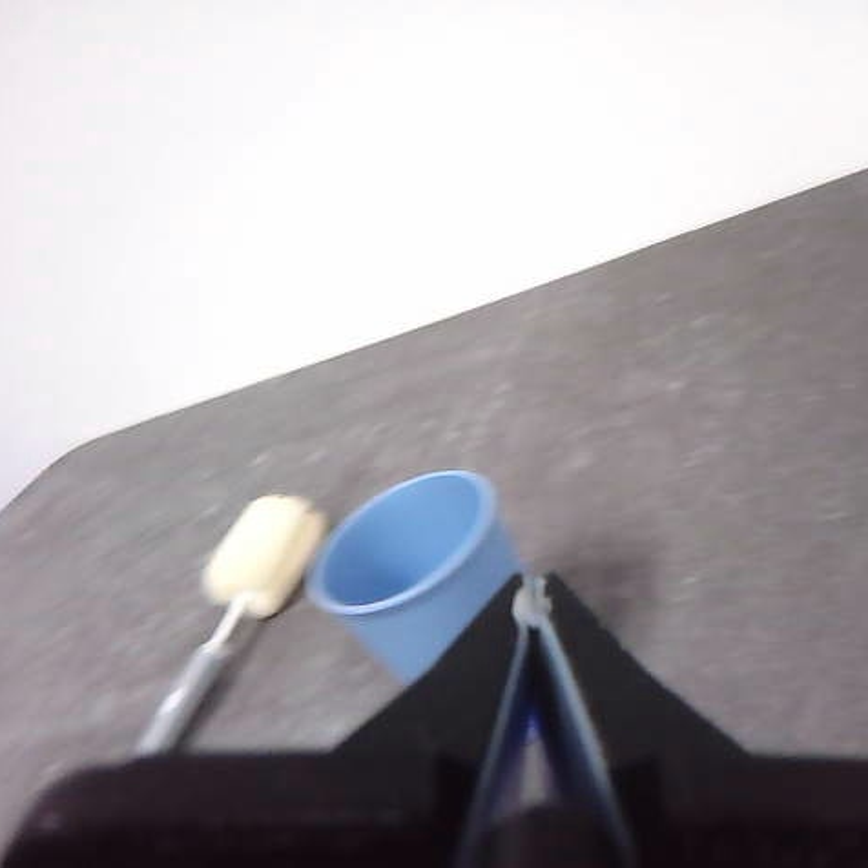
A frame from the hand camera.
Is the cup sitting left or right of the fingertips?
left
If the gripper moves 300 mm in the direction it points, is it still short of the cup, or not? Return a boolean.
false
